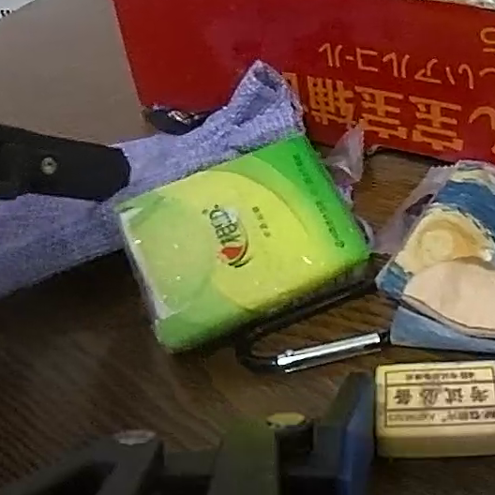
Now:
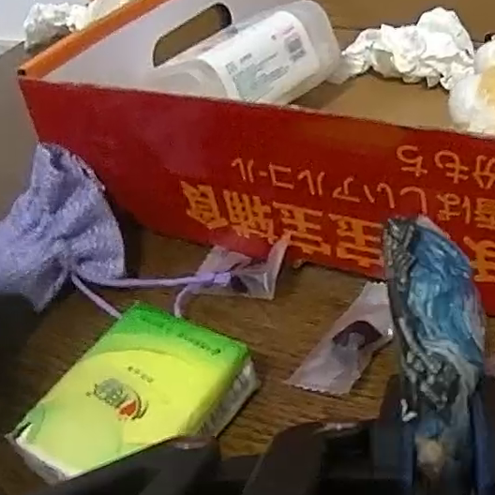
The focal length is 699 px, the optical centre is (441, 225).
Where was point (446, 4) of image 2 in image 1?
out of view
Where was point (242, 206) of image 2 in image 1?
[324, 92]
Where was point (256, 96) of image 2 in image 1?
hidden
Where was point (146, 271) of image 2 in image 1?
hidden
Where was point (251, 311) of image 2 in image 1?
hidden
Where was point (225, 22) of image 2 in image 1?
out of view
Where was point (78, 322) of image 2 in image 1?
hidden
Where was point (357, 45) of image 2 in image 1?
out of view
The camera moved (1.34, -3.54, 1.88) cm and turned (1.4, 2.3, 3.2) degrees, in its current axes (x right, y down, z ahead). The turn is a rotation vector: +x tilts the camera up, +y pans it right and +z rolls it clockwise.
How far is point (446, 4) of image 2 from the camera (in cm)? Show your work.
Match in image 1: out of view, so can't triangulate
Estimated depth ~ 41.1 cm
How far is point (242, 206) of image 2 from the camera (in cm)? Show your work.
Match in image 1: (324, 92)
Lens distortion: too large to triangulate
Estimated depth ~ 24.1 cm
